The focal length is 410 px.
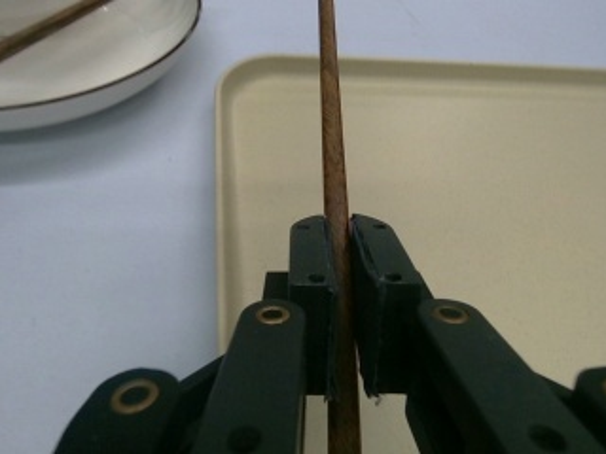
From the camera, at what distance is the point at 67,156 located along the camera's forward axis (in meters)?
0.177

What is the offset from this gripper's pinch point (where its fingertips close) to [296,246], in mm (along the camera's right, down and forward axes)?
(-9, -3, -25)

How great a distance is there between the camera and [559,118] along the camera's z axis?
0.242m

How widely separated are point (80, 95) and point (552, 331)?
0.658 feet

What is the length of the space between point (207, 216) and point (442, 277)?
97 millimetres

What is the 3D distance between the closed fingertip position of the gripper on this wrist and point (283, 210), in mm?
62

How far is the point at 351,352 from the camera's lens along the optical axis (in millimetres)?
85

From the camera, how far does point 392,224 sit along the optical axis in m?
0.176

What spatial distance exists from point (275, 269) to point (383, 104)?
0.123m

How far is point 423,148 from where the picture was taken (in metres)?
0.208

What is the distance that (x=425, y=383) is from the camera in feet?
0.234

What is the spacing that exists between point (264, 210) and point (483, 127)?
13.6 centimetres

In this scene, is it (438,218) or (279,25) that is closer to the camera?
(438,218)

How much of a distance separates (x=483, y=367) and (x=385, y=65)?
21.0 centimetres

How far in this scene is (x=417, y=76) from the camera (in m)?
0.241

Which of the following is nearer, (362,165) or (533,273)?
(533,273)

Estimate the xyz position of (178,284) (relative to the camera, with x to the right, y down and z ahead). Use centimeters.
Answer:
(-4.5, 2.1, 14.7)

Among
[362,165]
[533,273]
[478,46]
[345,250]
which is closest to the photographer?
[345,250]

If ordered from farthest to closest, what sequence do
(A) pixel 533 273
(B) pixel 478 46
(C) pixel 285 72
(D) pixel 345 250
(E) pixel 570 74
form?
1. (B) pixel 478 46
2. (E) pixel 570 74
3. (C) pixel 285 72
4. (A) pixel 533 273
5. (D) pixel 345 250

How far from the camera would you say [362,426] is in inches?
4.96

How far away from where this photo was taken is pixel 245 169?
0.601 ft

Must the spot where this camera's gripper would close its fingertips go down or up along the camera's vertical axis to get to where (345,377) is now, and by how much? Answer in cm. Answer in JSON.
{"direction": "down", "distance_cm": 2.3}

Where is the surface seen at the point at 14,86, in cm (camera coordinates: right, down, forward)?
(-13.7, -6.7, 19.1)

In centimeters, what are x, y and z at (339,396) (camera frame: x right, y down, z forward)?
(0.7, 3.3, 8.0)

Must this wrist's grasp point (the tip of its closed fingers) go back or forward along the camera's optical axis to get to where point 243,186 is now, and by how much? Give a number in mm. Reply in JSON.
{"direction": "forward", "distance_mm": 63}

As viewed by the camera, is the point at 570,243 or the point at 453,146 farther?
the point at 453,146

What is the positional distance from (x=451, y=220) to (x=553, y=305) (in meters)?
0.051
